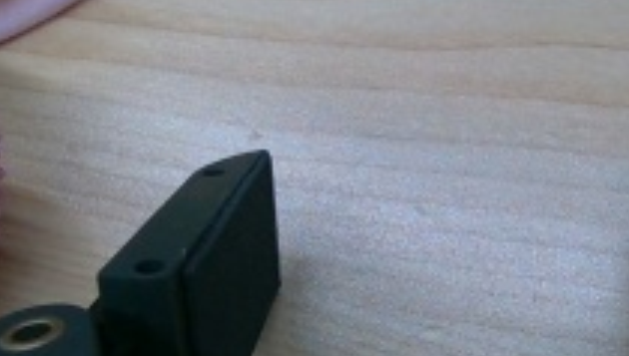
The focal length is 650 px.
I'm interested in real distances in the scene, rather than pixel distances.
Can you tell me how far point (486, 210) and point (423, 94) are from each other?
0.087 feet

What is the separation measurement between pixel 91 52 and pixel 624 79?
0.339 feet

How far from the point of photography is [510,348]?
96 millimetres

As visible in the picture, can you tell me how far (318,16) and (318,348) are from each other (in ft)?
0.220

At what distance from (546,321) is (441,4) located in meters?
0.068

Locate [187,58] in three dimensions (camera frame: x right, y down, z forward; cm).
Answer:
(-2.4, -2.3, 13.2)

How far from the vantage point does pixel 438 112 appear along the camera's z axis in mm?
118

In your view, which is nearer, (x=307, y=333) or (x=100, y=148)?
(x=307, y=333)

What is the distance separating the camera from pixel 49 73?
0.135m

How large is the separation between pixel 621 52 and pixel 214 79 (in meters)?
0.079

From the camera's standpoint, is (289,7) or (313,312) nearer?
(313,312)

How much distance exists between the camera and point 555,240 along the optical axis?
0.337 feet

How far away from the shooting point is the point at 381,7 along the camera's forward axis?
13.2 centimetres

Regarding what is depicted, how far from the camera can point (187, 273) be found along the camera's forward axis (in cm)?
6.4

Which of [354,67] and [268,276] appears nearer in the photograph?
[268,276]

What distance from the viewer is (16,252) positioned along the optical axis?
4.60 inches

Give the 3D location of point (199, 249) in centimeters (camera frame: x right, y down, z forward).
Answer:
(-1.1, 0.7, 6.8)

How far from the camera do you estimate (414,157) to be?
0.114 m

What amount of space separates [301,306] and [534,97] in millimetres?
57

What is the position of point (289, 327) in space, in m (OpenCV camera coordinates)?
(-0.003, 0.023, 0.103)

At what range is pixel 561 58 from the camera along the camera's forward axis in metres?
0.120
